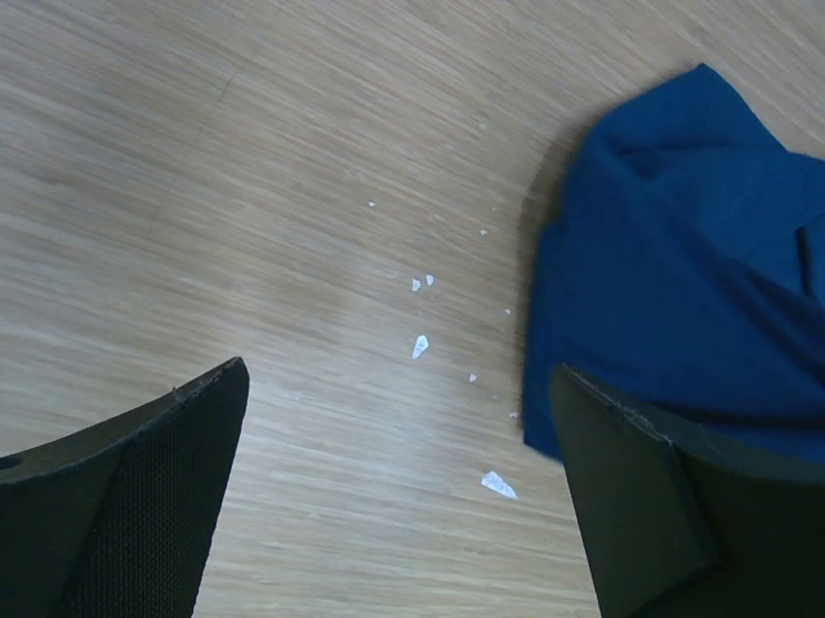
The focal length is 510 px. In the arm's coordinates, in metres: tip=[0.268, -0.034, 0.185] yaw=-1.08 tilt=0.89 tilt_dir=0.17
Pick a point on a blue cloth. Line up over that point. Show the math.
Blue cloth: pixel (679, 280)
Spot straight below the gripper: (301, 328)
Error right in the image ≈ 0.250 m
Error up in the image ≈ 0.031 m
Image right, in the arm's axes = (cos(yaw), sin(yaw)) = (cos(-1.08), sin(-1.08)) = (0.471, -0.882)
Image up, in the arm's axes = (-sin(yaw), cos(yaw)) = (0.882, 0.471)
Move = error right × image right + error up × image up = 0.250 × (0.471, -0.882) + 0.031 × (0.882, 0.471) = (0.145, -0.206) m
New position = tip + move = (0.268, -0.034) + (0.145, -0.206) = (0.413, -0.240) m
Length of the move = √(0.145² + (-0.206)²) = 0.252 m
Lined up before the move (within 0.02 m)? 0.252 ≥ 0.02, so no
